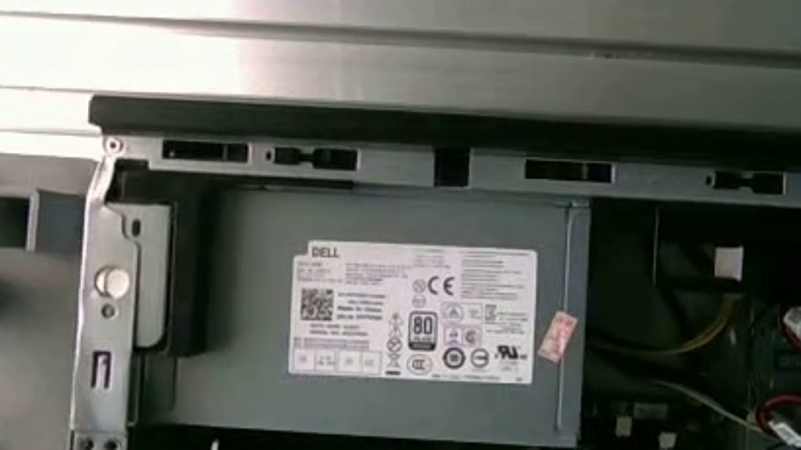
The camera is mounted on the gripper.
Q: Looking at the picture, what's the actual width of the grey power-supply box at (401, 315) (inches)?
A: Close to 3.0 inches.
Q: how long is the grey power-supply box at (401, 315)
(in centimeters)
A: Looks like 11.7 centimeters.
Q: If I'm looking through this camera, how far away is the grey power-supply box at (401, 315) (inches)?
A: Estimated at 9.8 inches.
